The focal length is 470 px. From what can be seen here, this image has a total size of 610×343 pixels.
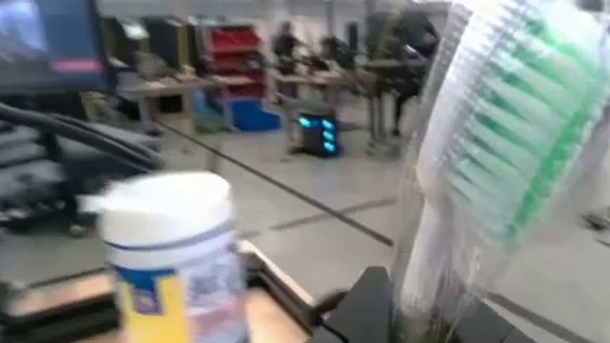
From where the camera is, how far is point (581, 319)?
6.166 feet

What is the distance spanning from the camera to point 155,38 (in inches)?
232.70

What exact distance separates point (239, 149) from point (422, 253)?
223.92 inches

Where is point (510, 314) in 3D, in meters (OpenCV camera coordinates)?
(0.920, 0.640, 1.974)

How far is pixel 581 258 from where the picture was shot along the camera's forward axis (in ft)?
7.952

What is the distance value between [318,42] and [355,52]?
0.641 meters

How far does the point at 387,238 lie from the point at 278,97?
3.688 metres

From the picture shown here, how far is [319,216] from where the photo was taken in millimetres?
3386

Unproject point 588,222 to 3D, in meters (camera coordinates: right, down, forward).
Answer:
(1.864, 0.327, 2.878)

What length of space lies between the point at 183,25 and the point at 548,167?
6296mm

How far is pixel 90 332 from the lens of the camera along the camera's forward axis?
579 millimetres

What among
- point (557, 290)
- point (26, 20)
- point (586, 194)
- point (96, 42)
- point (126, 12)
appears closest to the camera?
point (96, 42)

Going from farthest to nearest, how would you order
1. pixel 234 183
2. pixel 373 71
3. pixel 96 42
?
pixel 373 71 → pixel 234 183 → pixel 96 42

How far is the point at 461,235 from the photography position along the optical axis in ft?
0.251

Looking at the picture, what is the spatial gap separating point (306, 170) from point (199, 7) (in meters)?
2.669

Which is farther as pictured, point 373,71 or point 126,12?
point 126,12

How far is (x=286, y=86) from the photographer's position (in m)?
6.102

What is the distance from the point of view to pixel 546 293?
211.7cm

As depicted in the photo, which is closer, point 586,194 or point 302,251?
point 302,251

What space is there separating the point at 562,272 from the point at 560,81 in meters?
2.635

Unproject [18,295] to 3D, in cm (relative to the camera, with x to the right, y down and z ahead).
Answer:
(-39.0, 17.2, 67.8)

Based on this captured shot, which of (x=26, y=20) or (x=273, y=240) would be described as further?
(x=273, y=240)

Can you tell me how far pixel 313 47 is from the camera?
5.934 m
